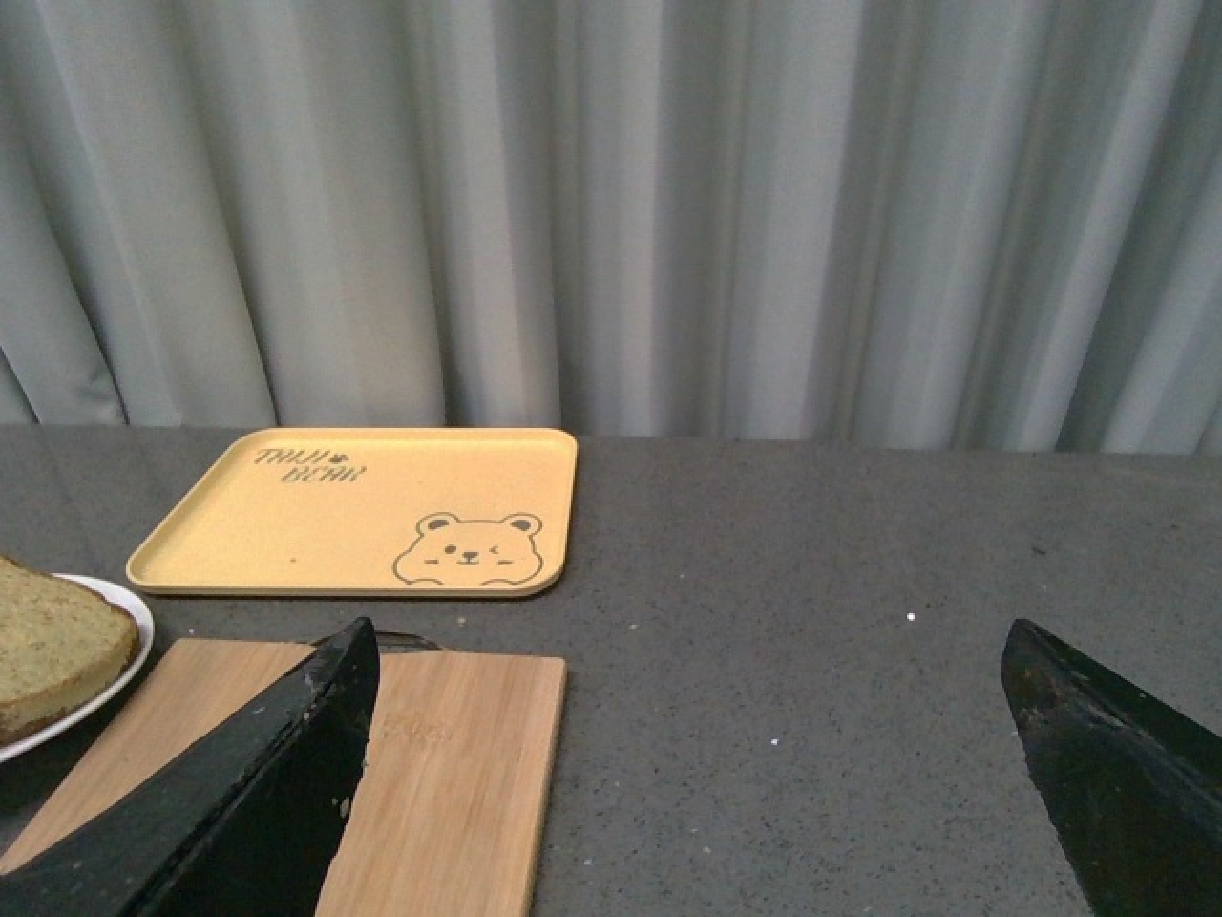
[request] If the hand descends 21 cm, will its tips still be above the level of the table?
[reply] yep
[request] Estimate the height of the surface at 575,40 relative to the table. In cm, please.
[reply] approx. 33.7 cm
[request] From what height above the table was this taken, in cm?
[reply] approx. 33.7 cm
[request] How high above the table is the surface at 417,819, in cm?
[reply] approx. 1.7 cm
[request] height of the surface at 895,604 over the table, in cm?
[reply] approx. 0.0 cm
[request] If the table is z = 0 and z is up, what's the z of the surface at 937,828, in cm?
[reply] approx. 0.0 cm
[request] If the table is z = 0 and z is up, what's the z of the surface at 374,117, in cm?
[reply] approx. 28.6 cm
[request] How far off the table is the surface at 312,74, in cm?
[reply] approx. 31.7 cm
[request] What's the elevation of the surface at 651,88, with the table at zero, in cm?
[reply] approx. 30.3 cm
